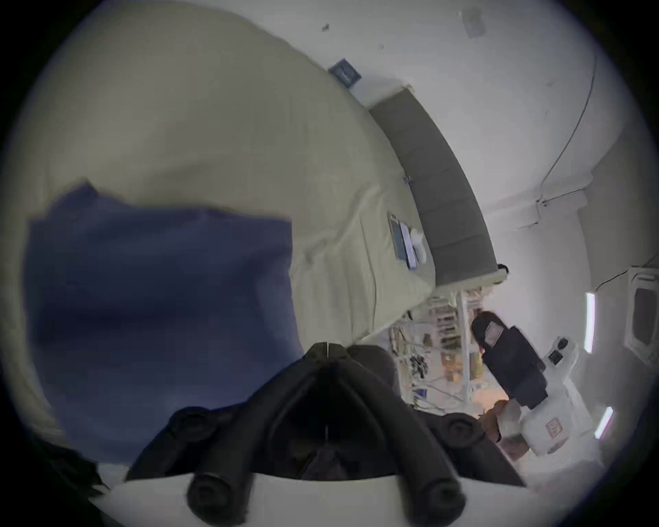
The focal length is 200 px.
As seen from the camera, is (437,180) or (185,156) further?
(437,180)

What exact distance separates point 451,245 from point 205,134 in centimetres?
84.2

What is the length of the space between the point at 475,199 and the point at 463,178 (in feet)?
0.35

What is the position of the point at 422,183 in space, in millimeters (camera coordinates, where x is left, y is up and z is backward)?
(-412, 360, -763)

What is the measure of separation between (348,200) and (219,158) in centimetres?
25.0

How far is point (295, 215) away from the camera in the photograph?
23.7 cm

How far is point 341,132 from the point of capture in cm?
43.7

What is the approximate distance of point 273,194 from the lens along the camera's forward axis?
8.46 inches

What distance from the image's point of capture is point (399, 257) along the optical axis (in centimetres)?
51.6

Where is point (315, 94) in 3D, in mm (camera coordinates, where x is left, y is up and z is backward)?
(39, 472, -407)

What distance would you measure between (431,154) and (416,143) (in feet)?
0.34

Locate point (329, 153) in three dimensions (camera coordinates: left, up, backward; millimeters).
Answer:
(2, 224, -353)

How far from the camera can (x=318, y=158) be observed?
31.6 cm

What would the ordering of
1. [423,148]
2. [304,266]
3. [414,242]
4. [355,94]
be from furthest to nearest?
[355,94], [423,148], [414,242], [304,266]

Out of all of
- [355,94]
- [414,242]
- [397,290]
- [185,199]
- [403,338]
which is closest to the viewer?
[185,199]

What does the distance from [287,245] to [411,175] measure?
819mm

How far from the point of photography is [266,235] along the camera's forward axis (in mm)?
190

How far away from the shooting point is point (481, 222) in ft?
2.05

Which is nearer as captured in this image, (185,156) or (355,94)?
(185,156)

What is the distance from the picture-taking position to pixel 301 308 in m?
0.22

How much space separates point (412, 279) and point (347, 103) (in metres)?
0.73

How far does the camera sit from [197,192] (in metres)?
0.14

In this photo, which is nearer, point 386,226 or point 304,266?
point 304,266
